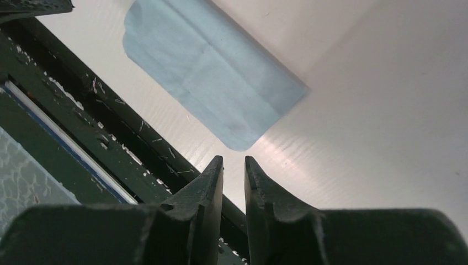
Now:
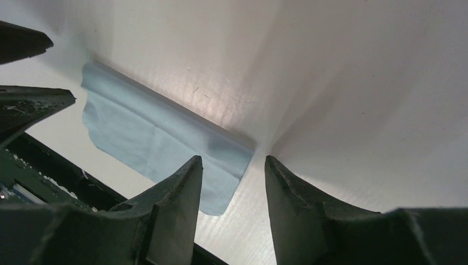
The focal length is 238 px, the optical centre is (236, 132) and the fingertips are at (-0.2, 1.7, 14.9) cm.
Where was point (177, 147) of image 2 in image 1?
[225, 72]
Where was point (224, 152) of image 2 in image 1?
[274, 85]
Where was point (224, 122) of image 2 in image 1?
[285, 55]
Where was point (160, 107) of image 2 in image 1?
[221, 25]
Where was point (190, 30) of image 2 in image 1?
out of view
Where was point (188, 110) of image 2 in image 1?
[249, 35]
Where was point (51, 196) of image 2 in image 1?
[51, 102]
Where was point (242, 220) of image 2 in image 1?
[264, 158]
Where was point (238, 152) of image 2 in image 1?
[289, 88]
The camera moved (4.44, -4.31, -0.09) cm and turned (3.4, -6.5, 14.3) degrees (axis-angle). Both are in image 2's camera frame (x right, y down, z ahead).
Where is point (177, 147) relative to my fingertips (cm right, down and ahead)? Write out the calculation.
Same point in image 1: (225, 72)
Lens distortion: small
Without the rotation = (225, 72) rotated by (-3.4, 6.5, -14.3) degrees = (239, 88)
Parallax in x = 239 − 177 = 62 px
Pixels from centre = 239 − 236 = 3 px
Depth = (focal length × move right − pixels from centre × move ahead) ÷ parallax = (238 × 4.44 − 3 × (-0.09)) ÷ 62 = (1056.72 − (-0.27)) ÷ 62 = 1056.99 ÷ 62 = 17.0 cm
Right of the camera = (x − centre x) × depth ÷ focal length = (177 − 236) × 17.0 ÷ 238 = -4.2 cm
Down from the camera = (y − centre y) × depth ÷ focal length = (147 − 132) × 17.0 ÷ 238 = 1.1 cm
Offset = (right, down, depth) − fingertips = (-4.2, 1.1, 17.0) − (-0.2, 1.7, 14.9) = (-4.0, -0.6, 2.1) cm
Between the fingers? no
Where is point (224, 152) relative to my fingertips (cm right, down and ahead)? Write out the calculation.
Same point in image 1: (274, 85)
Lens distortion: small
Without the rotation = (274, 85) rotated by (-3.4, 6.5, -14.3) degrees = (290, 87)
Parallax in x = 290 − 224 = 66 px
Pixels from centre = 290 − 236 = 54 px
Depth = (focal length × move right − pixels from centre × move ahead) ÷ parallax = (238 × 4.44 − 54 × (-0.09)) ÷ 66 = (1056.72 − (-4.86)) ÷ 66 = 1061.58 ÷ 66 = 16.1 cm
Right of the camera = (x − centre x) × depth ÷ focal length = (224 − 236) × 16.1 ÷ 238 = -0.8 cm
Down from the camera = (y − centre y) × depth ÷ focal length = (152 − 132) × 16.1 ÷ 238 = 1.4 cm
Offset = (right, down, depth) − fingertips = (-0.8, 1.4, 16.1) − (-0.2, 1.7, 14.9) = (-0.6, -0.3, 1.2) cm
Between the fingers? maybe
